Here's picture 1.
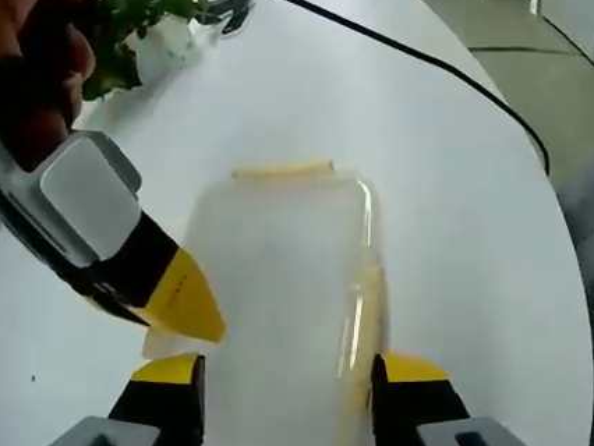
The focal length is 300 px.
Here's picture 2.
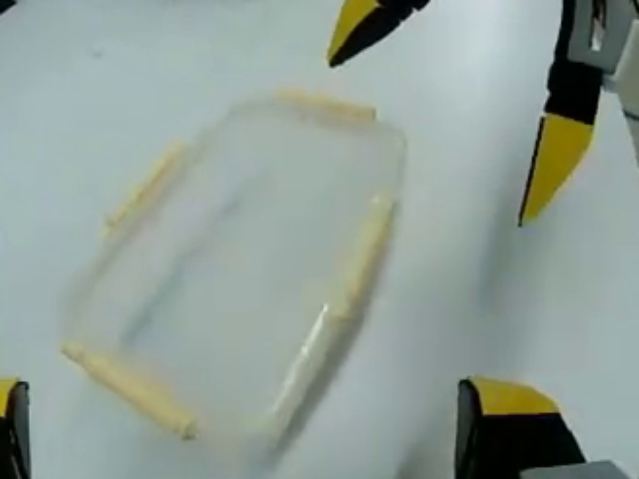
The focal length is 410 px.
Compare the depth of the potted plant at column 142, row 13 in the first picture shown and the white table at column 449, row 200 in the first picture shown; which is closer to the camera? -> The white table
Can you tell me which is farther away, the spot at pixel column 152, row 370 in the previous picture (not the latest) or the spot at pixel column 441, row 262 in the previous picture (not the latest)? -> The spot at pixel column 441, row 262 in the previous picture (not the latest)
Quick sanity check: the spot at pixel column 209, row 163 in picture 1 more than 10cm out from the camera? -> Yes
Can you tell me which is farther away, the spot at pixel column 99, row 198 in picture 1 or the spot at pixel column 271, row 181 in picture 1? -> The spot at pixel column 271, row 181 in picture 1
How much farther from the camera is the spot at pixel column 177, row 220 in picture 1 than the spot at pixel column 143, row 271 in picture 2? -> 4.3cm
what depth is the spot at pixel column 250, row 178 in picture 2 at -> Roughly 28.9cm
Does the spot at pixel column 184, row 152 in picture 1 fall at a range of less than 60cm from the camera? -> Yes
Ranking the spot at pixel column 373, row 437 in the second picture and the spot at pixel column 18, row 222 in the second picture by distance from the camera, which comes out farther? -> The spot at pixel column 18, row 222 in the second picture
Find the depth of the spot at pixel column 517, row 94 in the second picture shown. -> Roughly 34.4cm
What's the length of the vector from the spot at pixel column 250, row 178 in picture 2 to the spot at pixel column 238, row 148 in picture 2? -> Roughly 3.5cm
